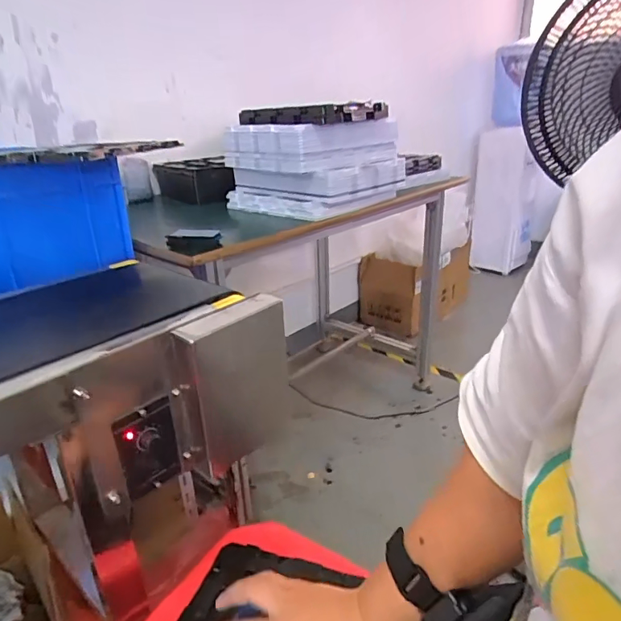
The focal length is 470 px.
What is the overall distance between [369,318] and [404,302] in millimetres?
198

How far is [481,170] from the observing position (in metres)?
2.669

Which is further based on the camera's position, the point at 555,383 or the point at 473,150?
the point at 473,150

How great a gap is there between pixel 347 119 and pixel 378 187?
0.581 ft

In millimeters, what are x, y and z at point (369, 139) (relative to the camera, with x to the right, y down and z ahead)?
(137, -396, 1092)

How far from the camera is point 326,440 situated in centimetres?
144.7

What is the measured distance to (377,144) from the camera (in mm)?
1124

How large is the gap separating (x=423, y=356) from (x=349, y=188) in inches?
34.82

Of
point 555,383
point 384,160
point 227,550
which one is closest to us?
point 555,383

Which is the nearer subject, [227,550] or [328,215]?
[227,550]

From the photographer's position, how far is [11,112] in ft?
3.267

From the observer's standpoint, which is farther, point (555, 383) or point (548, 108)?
point (548, 108)

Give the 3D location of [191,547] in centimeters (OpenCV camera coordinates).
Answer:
(-27.6, 55.1, 109.7)

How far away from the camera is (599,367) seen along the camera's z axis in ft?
0.649

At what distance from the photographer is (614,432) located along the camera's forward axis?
18.5 centimetres

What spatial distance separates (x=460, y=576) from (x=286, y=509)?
98.7 cm

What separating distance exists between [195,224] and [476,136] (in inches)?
79.46

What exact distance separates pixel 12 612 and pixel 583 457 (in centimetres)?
85.5

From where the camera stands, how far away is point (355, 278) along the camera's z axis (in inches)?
84.57

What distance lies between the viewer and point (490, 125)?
2619 millimetres

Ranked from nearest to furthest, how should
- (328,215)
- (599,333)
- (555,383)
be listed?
(599,333) → (555,383) → (328,215)

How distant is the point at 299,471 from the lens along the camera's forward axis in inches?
53.46

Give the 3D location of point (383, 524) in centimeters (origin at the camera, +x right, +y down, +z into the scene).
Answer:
(19.3, 56.7, 125.3)
